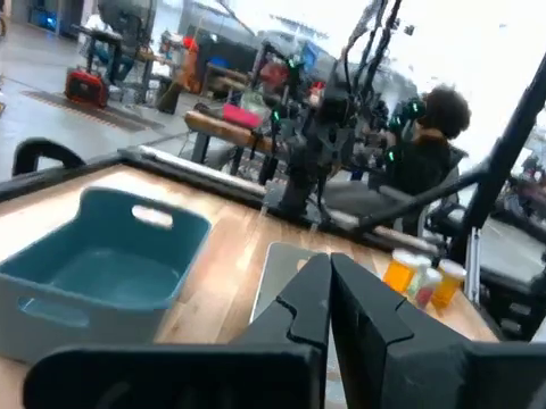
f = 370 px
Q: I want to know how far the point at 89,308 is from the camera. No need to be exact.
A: 0.26m
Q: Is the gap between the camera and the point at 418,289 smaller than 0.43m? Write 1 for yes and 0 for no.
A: 0
